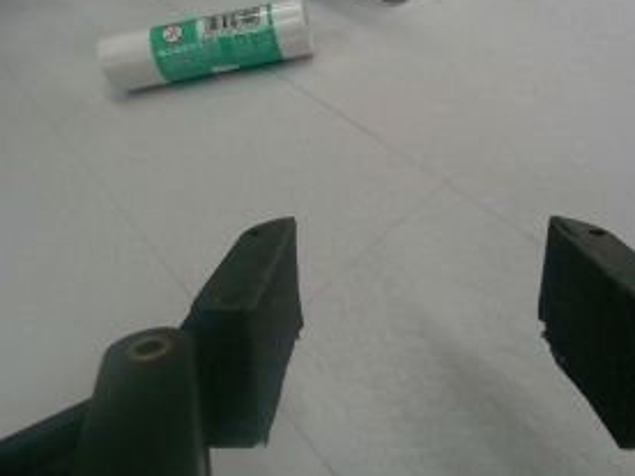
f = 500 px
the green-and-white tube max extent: 10cm
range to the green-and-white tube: 22cm
